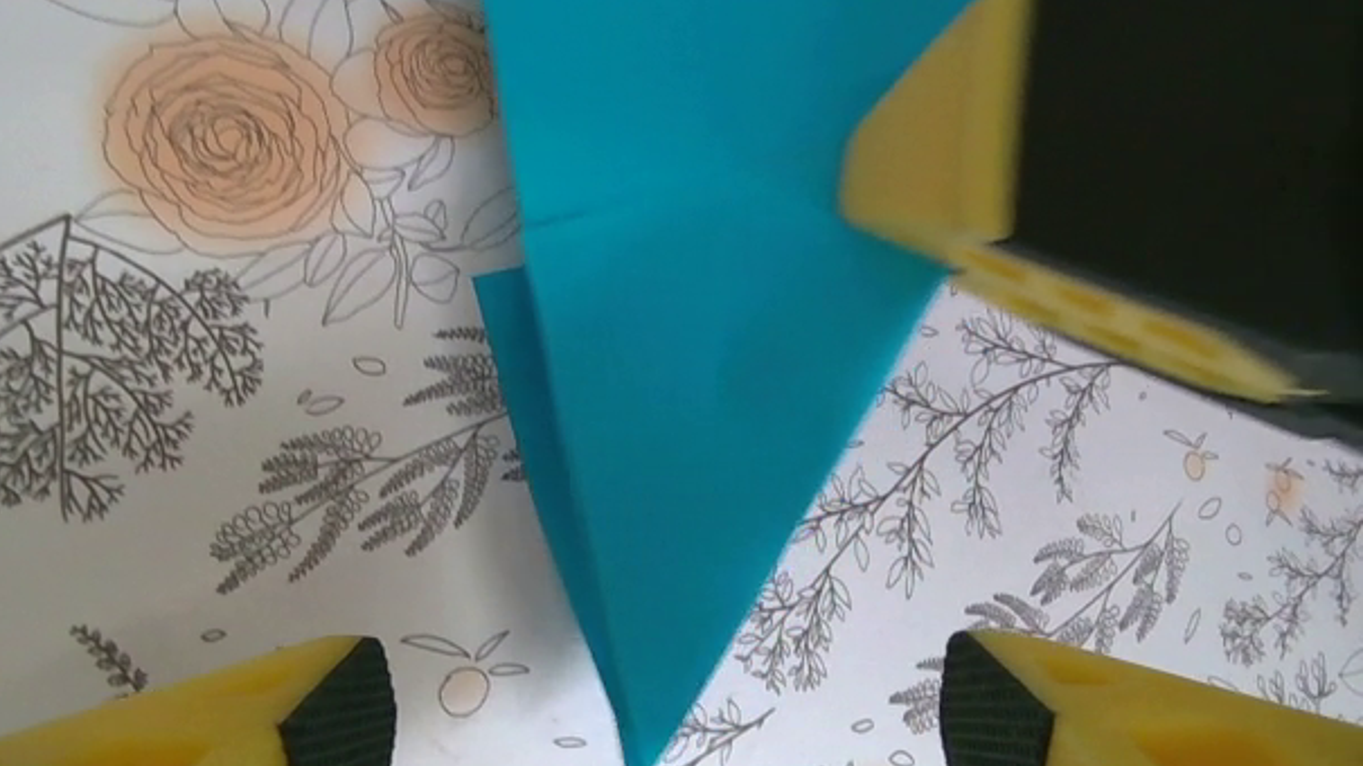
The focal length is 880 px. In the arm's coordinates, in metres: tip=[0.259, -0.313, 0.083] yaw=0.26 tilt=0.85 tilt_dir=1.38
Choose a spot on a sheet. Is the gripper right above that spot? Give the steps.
Sheet: pixel (219, 438)
Where the gripper would land: (492, 651)
Gap right in the picture ≈ -0.047 m
Gap up in the picture ≈ 0.034 m
Picture right, in the arm's axes = (cos(yaw), sin(yaw)) = (cos(0.26), sin(0.26)) = (0.966, 0.257)
Picture up, in the arm's axes = (-sin(yaw), cos(yaw)) = (-0.257, 0.966)
Move = gap right * picture right + gap up * picture up = -0.047 * (0.966, 0.257) + 0.034 * (-0.257, 0.966) = (-0.054, 0.021) m
Goal = tip + move = (0.259, -0.313) + (-0.054, 0.021) = (0.205, -0.292) m
Distance to move = sqrt((-0.054)^2 + 0.021^2) = 0.058 m
Lined up (within 0.02 m)? 0.058 >= 0.02, so no
